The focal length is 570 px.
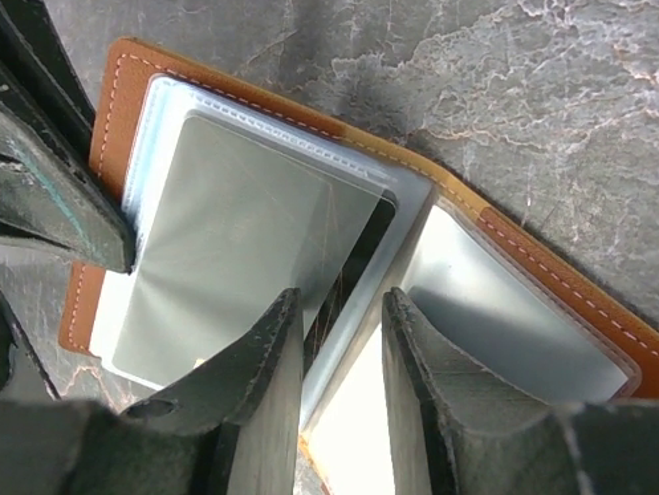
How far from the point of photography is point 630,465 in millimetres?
32

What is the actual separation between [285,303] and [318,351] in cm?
4.1

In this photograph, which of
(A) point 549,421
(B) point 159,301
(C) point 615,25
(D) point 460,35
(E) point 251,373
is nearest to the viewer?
(A) point 549,421

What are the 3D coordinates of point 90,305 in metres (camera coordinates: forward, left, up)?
(0.174, 0.071, -0.017)

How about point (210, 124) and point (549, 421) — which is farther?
point (210, 124)

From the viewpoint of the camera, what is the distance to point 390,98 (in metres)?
0.15

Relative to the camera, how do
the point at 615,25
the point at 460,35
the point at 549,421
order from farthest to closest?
the point at 460,35 → the point at 615,25 → the point at 549,421

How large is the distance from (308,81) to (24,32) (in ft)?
0.26

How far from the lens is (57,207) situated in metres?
0.15

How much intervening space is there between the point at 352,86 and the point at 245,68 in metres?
0.05

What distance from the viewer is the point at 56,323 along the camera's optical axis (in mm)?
356

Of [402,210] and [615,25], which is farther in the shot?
[402,210]

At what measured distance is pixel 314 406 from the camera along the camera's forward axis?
177 mm

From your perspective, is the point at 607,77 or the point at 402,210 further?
the point at 402,210

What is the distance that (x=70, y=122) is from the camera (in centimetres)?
15.2

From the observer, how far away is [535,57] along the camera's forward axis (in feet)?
0.40

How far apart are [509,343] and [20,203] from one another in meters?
0.13

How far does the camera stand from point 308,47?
0.17 metres

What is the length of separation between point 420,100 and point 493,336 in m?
0.06

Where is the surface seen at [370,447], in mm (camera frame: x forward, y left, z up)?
(168, -12, -58)

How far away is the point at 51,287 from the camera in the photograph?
36.1 cm

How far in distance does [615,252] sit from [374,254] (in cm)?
6.0

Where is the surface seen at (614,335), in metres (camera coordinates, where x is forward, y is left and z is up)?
(0.114, -0.058, -0.018)
